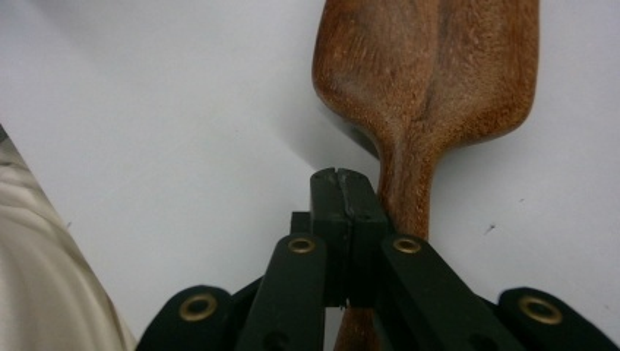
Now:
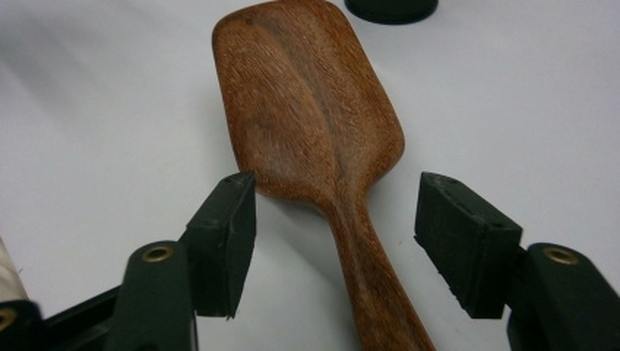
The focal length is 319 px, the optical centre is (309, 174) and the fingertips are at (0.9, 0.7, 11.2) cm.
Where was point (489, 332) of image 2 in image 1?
out of view
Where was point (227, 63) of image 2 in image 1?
out of view
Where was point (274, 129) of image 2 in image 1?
[370, 31]
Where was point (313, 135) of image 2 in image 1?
[413, 55]
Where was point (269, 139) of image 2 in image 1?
[359, 42]
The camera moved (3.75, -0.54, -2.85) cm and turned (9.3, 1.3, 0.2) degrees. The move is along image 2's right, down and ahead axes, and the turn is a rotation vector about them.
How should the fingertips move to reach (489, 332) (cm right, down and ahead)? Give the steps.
In image 1: out of view, so can't triangulate
Depth: about 12.9 cm
Right of the camera = (x - centre x) * depth / focal length = (489 - 309) * 12.9 / 319 = 7.3 cm
Down from the camera = (y - centre y) * depth / focal length = (332 - 174) * 12.9 / 319 = 6.4 cm
From the fingertips = (right, down, depth) - fingertips = (7.3, 6.4, 12.9) - (0.9, 0.7, 11.2) = (6.4, 5.7, 1.7) cm
Between the fingers? no
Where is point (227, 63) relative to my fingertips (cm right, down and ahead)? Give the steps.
In image 1: out of view, so can't triangulate
Depth: about 16.5 cm
Right of the camera = (x - centre x) * depth / focal length = (227 - 309) * 16.5 / 319 = -4.2 cm
Down from the camera = (y - centre y) * depth / focal length = (63 - 174) * 16.5 / 319 = -5.7 cm
From the fingertips = (right, down, depth) - fingertips = (-4.2, -5.7, 16.5) - (0.9, 0.7, 11.2) = (-5.1, -6.4, 5.3) cm
Between the fingers? no
